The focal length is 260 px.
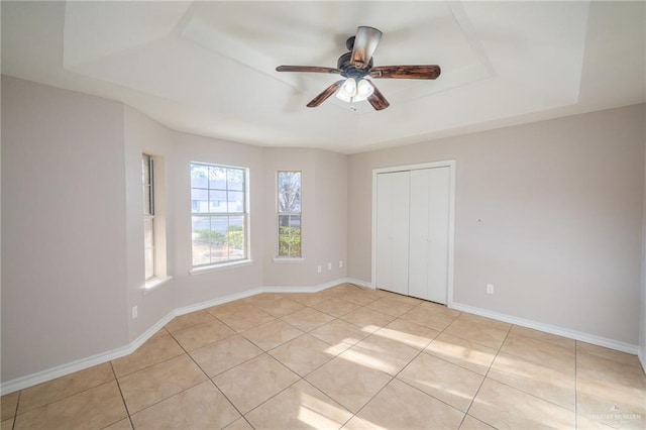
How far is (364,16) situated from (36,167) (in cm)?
282

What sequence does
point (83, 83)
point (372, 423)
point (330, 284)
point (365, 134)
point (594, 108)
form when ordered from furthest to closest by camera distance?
point (330, 284) → point (365, 134) → point (594, 108) → point (83, 83) → point (372, 423)

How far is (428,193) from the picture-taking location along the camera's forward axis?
3.84 meters

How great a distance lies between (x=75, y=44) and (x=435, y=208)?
4055mm

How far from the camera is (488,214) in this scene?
10.9 feet

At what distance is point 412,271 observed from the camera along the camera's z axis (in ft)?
13.4

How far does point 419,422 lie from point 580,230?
265 centimetres

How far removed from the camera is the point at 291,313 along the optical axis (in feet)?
11.3

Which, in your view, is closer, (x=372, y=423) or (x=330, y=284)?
(x=372, y=423)

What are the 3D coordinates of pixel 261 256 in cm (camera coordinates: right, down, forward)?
(-103, 70, 429)

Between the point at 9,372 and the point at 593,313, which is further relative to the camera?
the point at 593,313

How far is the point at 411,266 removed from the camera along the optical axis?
408 centimetres

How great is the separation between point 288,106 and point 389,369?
292cm

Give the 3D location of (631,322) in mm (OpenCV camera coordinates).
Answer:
(3016, 1051, 2496)

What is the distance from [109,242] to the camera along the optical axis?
239 centimetres

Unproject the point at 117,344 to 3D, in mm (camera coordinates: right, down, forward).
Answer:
(-1976, 1248, 2455)

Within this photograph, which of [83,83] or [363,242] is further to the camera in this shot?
[363,242]

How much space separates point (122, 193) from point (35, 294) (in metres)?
1.02

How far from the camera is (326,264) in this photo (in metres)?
4.54

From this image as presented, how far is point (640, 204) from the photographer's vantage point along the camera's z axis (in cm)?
245

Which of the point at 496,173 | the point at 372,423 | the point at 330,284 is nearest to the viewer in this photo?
the point at 372,423

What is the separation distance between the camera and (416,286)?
4031 millimetres

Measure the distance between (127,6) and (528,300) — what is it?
459 centimetres
